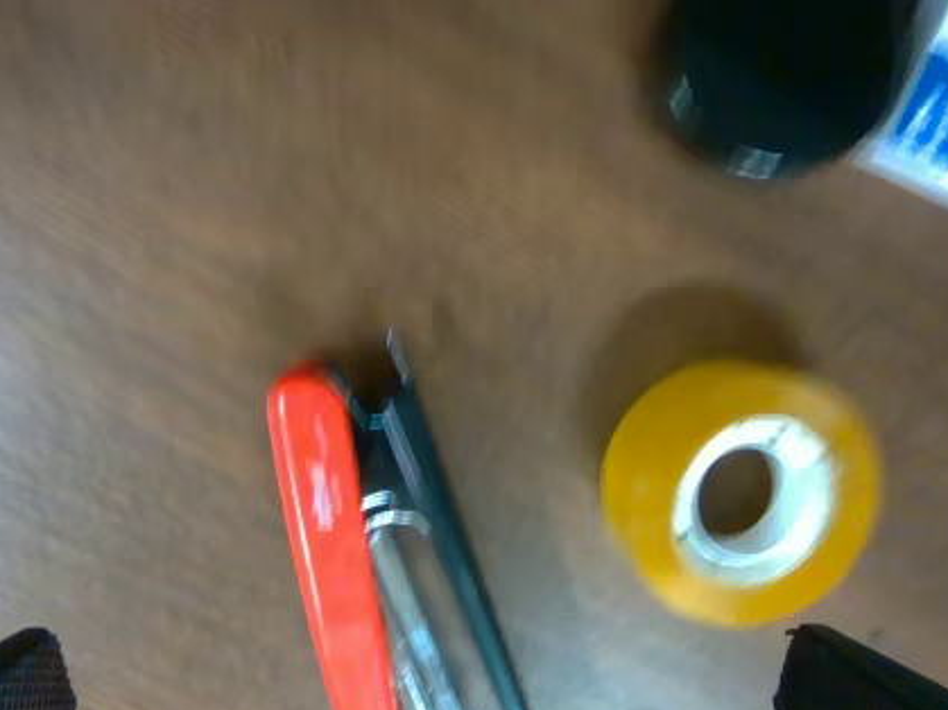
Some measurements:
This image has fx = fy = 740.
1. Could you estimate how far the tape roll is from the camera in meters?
0.156
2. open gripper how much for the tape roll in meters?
0.057
